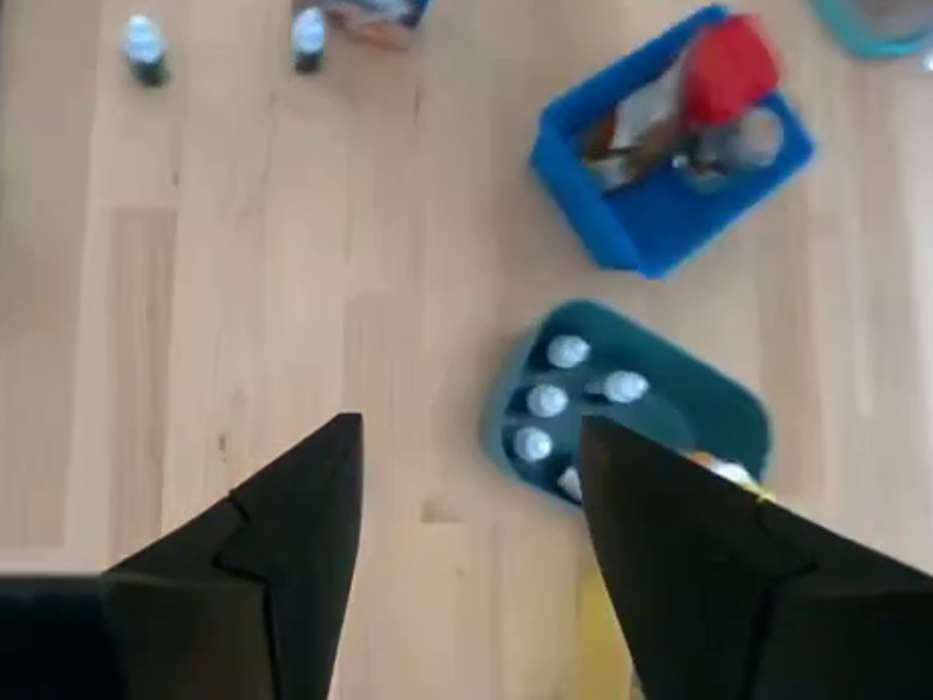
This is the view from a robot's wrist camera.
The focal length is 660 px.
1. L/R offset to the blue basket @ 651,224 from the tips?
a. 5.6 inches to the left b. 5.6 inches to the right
b. 5.6 inches to the right
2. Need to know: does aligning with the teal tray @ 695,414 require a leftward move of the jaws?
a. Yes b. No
b. No
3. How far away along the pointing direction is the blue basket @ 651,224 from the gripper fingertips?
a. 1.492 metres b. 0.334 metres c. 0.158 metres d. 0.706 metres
b. 0.334 metres
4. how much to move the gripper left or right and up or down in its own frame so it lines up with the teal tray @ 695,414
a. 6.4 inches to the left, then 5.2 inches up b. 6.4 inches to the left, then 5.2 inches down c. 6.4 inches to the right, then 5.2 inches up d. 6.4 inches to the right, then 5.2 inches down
d. 6.4 inches to the right, then 5.2 inches down
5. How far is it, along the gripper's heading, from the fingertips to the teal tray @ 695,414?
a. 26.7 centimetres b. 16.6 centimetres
a. 26.7 centimetres
